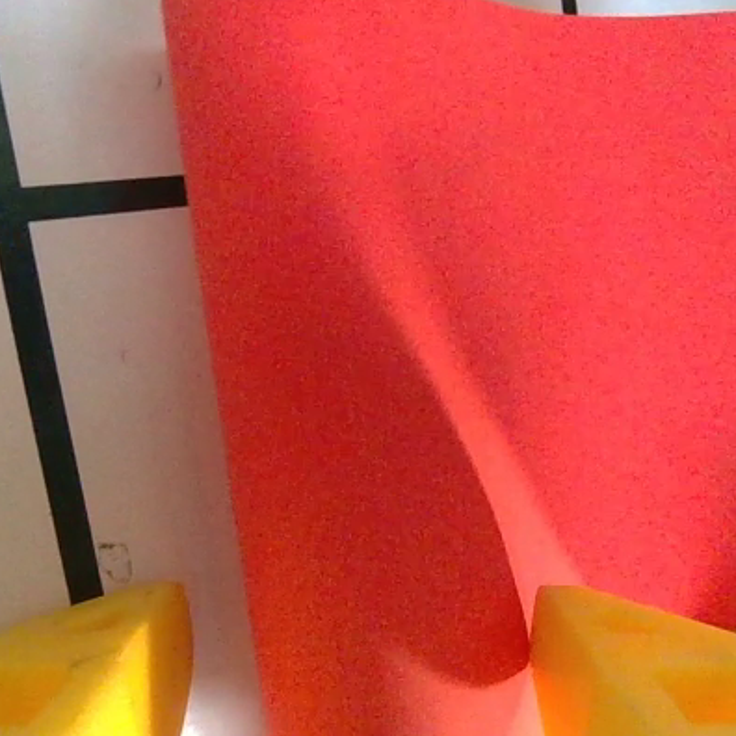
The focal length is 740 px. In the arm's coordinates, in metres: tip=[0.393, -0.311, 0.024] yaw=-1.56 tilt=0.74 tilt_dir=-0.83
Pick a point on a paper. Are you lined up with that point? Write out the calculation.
Paper: at (500, 257)
Where the gripper would land if it went straight down: (358, 619)
Error right in the image ~ 0.027 m
Error up in the image ~ 0.048 m
Image right, in the arm's axes = (cos(yaw), sin(yaw)) = (cos(-1.56), sin(-1.56)) = (0.011, -1.000)
Image up, in the arm's axes = (-sin(yaw), cos(yaw)) = (1.000, 0.011)
Move = error right * image right + error up * image up = 0.027 * (0.011, -1.000) + 0.048 * (1.000, 0.011) = (0.048, -0.026) m
Target = tip + move = (0.393, -0.311) + (0.048, -0.026) = (0.441, -0.337) m
Length of the move = sqrt(0.048**2 + (-0.026)**2) = 0.055 m
Lined up (within 0.02 m)? 0.055 >= 0.02, so no
